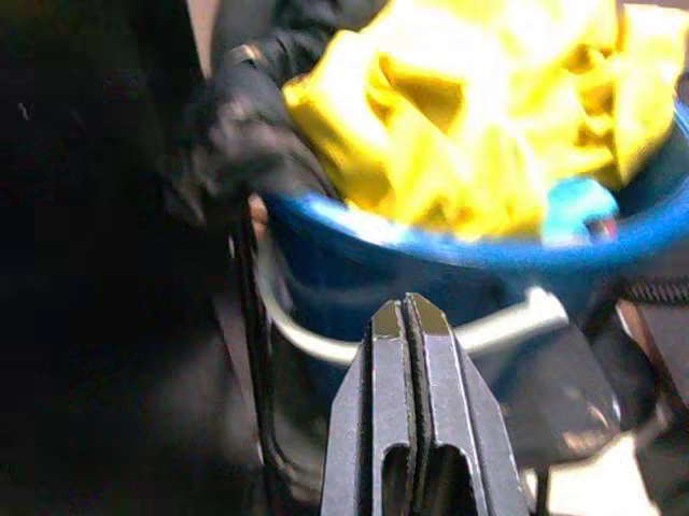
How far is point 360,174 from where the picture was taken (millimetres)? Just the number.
253
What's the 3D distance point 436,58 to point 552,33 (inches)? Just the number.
4.8
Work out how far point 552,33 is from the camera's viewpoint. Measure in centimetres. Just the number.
31.3
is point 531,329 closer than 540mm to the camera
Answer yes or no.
yes
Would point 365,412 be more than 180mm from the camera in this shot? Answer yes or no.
no
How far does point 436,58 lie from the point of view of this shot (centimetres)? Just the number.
25.4
